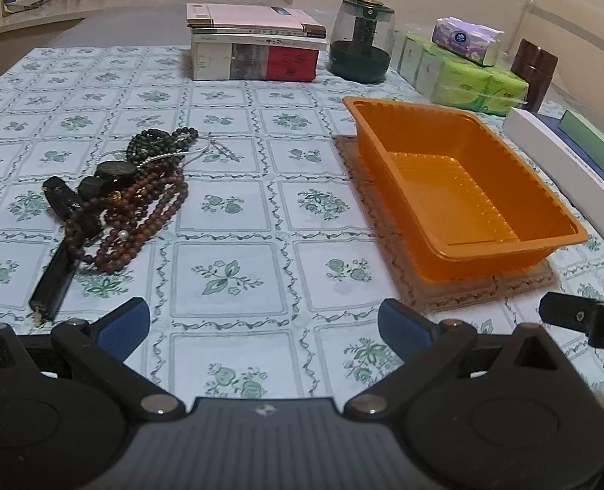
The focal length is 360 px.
| the dark green jar located at 363,40 range from camera (millimetres) | 579 |
| depth of the brown canister located at 533,72 (millimetres) | 643 |
| estimated depth of the black watch located at 83,208 (millimetres) | 246 |
| closer to camera (the empty orange tray located at 461,189 vs the spot at pixel 200,65) | empty orange tray located at 461,189 |
| measured depth of the spot at pixel 283,116 (millimetres) | 466 |
| the spot at pixel 281,94 depth value (millimetres) | 518 |
